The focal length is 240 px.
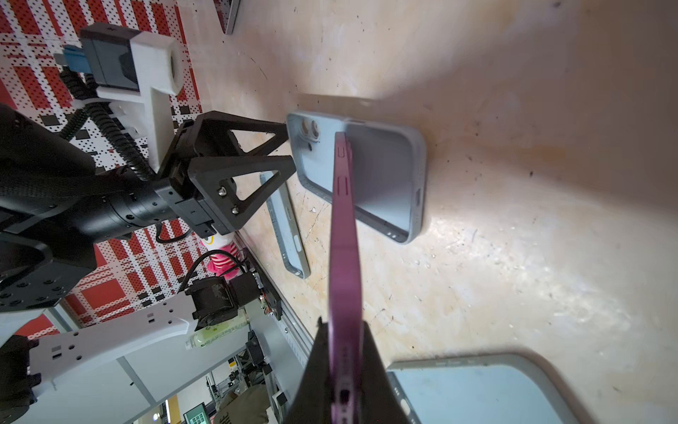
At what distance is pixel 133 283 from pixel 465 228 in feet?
2.941

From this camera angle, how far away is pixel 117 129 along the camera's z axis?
0.557 feet

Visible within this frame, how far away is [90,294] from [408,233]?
2.909 feet

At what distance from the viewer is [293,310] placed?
1.481ft

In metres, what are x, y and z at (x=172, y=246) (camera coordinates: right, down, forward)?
(-0.518, 0.111, 0.715)

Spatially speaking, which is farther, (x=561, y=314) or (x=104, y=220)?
(x=104, y=220)

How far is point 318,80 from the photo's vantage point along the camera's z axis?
196mm

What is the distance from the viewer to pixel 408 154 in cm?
13.9

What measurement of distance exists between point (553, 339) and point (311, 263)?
0.250 meters

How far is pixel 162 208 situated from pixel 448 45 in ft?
0.811

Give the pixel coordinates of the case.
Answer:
(385, 176)

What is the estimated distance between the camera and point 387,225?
0.567 feet

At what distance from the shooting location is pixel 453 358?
0.550 feet

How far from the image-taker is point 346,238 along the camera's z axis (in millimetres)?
69

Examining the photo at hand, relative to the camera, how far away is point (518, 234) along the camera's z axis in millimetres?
112

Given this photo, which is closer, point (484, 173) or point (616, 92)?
point (616, 92)

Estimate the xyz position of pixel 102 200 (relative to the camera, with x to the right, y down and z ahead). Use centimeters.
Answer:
(-20.7, -0.5, 20.3)

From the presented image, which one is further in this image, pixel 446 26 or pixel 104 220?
pixel 104 220
